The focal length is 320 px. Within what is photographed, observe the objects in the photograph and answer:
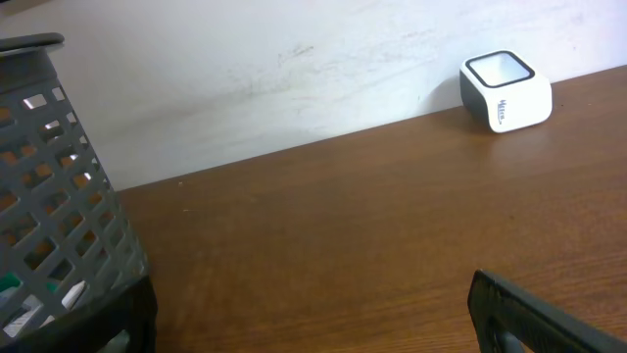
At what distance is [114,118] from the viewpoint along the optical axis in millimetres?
619

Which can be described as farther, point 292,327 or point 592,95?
point 592,95

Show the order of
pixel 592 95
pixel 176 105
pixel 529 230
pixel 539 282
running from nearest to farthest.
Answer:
pixel 539 282, pixel 529 230, pixel 592 95, pixel 176 105

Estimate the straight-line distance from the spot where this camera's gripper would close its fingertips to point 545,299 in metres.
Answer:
0.244

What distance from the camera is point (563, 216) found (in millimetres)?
310

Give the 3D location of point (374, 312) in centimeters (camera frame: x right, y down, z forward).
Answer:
(5.2, 11.7, 27.6)

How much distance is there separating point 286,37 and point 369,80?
164mm

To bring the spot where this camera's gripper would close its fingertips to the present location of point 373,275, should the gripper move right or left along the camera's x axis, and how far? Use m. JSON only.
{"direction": "right", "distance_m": 0.059}

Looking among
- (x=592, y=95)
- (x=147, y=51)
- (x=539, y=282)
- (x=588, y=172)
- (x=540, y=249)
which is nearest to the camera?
(x=539, y=282)

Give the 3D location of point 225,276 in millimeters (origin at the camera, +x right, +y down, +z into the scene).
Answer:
(-103, 115, 369)

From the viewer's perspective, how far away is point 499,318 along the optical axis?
0.262ft

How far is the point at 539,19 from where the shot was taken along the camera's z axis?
515mm

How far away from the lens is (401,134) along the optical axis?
55.4cm

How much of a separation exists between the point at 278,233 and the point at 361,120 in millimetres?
302

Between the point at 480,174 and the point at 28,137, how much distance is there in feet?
1.506

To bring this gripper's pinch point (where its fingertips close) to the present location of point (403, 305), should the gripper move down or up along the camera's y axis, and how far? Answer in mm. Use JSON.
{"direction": "down", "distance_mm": 77}

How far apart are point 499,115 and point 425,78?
0.158 meters

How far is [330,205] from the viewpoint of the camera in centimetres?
43.2

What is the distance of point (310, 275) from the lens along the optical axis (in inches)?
13.20

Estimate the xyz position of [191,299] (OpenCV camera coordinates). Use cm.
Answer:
(-13.6, 13.5, 35.0)

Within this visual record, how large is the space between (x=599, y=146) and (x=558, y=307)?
10.10 inches

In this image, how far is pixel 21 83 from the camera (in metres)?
0.241

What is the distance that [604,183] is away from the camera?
1.085 feet

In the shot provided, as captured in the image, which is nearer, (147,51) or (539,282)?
(539,282)

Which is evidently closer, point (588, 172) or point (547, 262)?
point (547, 262)

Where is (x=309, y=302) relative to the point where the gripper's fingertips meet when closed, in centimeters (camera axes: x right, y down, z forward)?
(-0.4, 8.6, 20.9)

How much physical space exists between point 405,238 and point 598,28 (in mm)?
517
